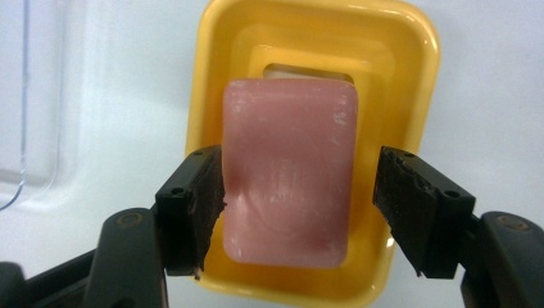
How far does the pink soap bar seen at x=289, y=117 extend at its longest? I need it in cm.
~6.4 centimetres
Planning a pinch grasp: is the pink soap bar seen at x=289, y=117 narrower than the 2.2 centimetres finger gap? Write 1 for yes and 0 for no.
0
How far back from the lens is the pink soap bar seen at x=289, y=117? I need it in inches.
~3.5 inches
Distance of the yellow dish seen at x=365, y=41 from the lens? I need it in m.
~0.119 metres
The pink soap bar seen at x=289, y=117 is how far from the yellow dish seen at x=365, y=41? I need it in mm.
~59 millimetres
